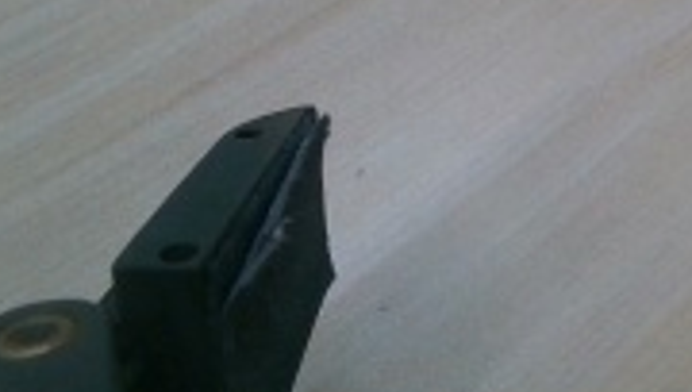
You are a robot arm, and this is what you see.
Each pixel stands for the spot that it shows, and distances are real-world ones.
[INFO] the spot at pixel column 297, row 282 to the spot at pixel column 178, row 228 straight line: 2 cm
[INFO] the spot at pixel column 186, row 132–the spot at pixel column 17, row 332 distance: 8 cm
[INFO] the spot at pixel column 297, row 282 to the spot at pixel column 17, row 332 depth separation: 2 cm
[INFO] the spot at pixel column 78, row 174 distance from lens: 15 cm
